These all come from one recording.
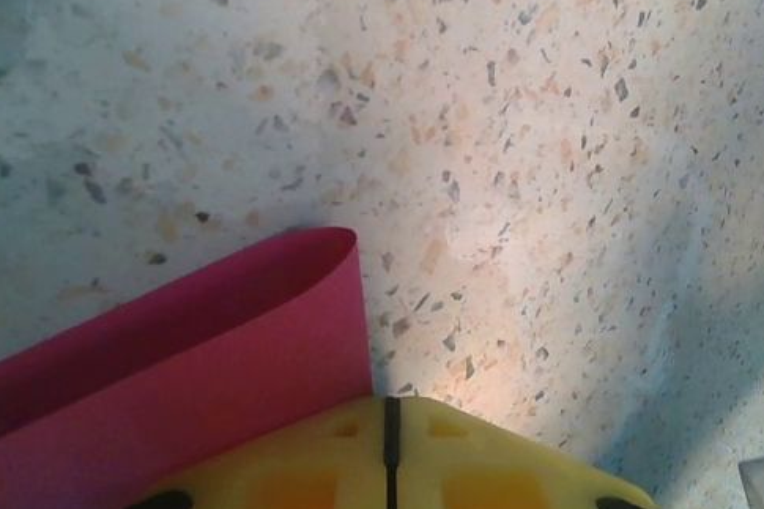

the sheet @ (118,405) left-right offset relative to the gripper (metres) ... left 0.028
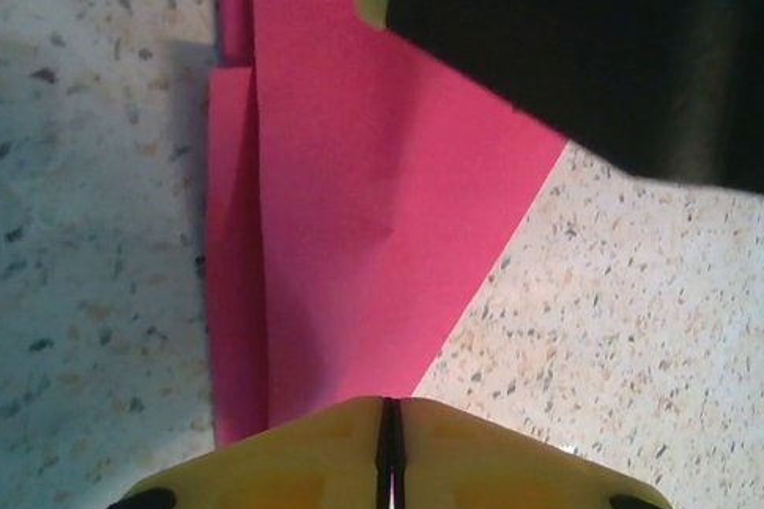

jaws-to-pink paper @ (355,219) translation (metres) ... left 0.007, up 0.019, forward 0.030
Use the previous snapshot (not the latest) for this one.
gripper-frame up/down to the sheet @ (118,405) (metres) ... up 0.026
